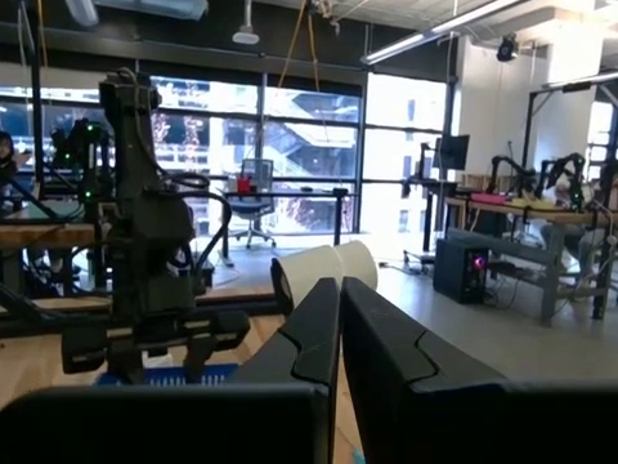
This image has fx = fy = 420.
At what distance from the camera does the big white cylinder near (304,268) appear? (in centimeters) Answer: 64.6 centimeters
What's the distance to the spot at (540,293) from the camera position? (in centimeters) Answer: 339.5 centimeters
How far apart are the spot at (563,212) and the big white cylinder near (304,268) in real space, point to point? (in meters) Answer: 3.016 meters
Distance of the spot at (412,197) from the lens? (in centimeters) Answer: 490.9 centimeters
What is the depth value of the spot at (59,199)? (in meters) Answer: 2.112 meters
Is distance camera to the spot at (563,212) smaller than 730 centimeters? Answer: Yes
